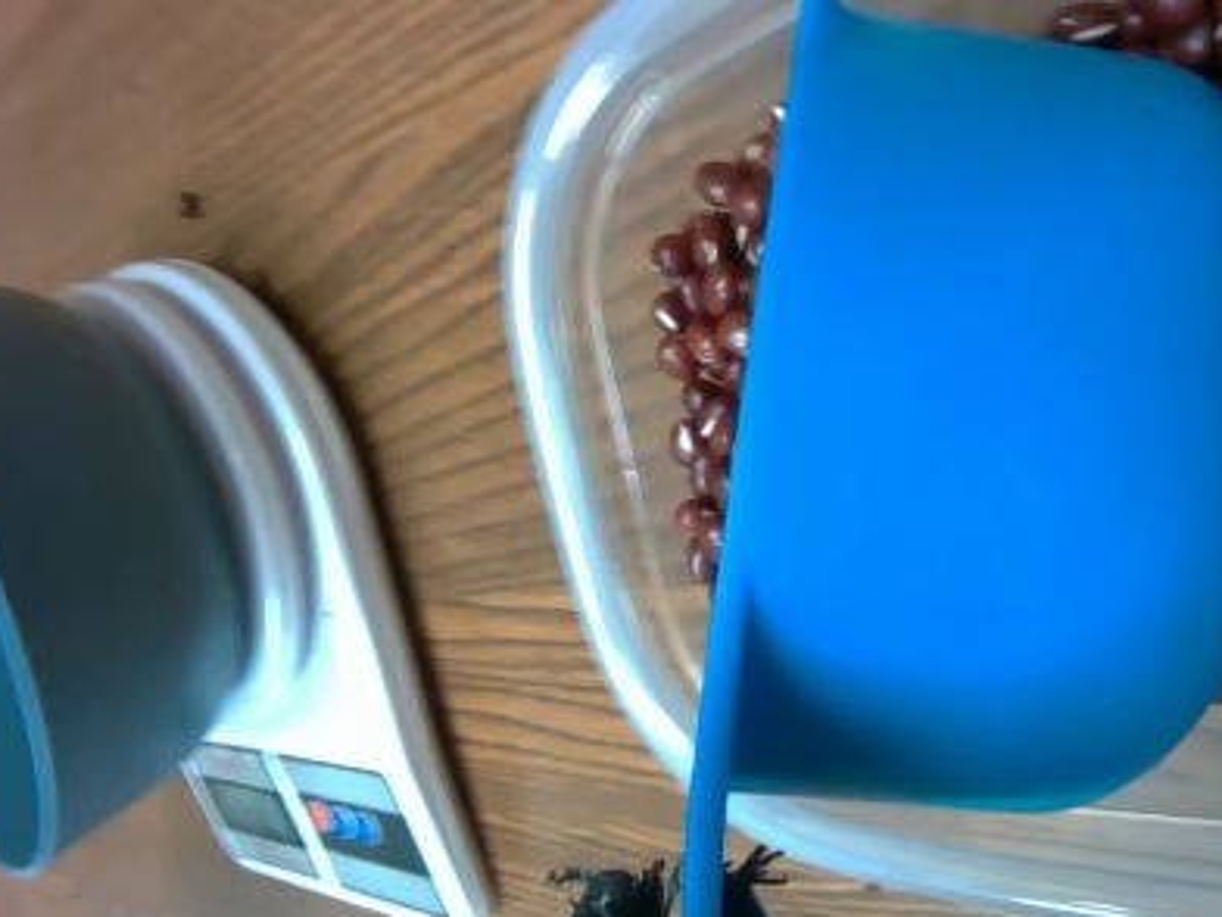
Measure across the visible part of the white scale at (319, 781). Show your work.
True span ≈ 21.6 cm
Edge pixels: (164, 264), (359, 906)
Apparent span = √((359 - 164)² + (906 - 264)²) = 671 px
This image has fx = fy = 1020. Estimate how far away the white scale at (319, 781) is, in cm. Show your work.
Depth = focal length × true span / apparent span = 1020 × 21.6 / 671 = 32.8 cm
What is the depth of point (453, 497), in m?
0.275
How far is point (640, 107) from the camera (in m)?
0.123
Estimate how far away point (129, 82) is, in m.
0.313
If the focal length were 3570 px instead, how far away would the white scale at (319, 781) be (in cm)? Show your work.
Depth = focal length × true span / apparent span = 3570 × 21.6 / 671 = 114.9 cm
